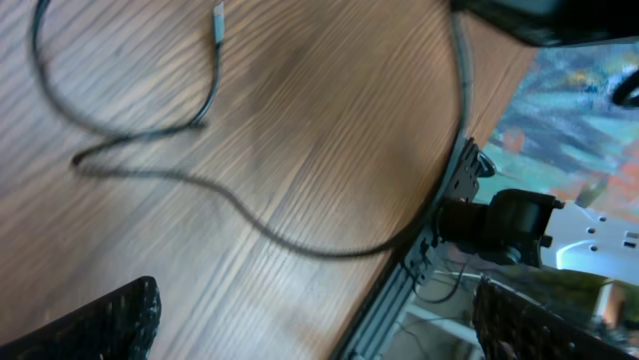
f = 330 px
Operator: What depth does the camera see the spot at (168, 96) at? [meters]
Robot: 0.284 m
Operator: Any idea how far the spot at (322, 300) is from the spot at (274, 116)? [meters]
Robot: 0.229 m
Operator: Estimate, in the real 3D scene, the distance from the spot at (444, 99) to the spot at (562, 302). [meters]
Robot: 1.031 m
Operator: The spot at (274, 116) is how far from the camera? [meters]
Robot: 0.343 m
